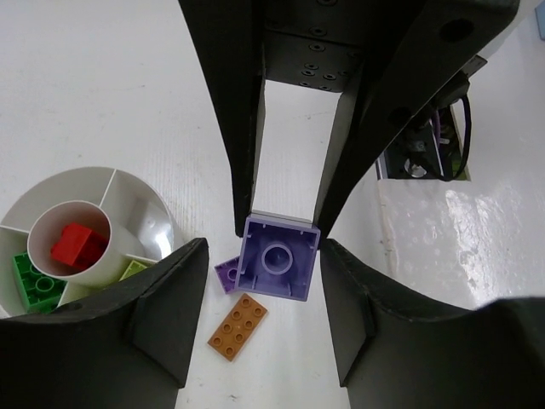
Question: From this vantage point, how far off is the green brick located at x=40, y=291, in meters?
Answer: Roughly 0.278 m

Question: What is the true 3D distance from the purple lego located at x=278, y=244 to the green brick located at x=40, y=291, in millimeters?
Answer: Roughly 247 mm

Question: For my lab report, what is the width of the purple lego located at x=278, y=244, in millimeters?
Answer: Roughly 32 mm

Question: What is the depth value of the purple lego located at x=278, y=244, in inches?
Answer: Roughly 5.6 in

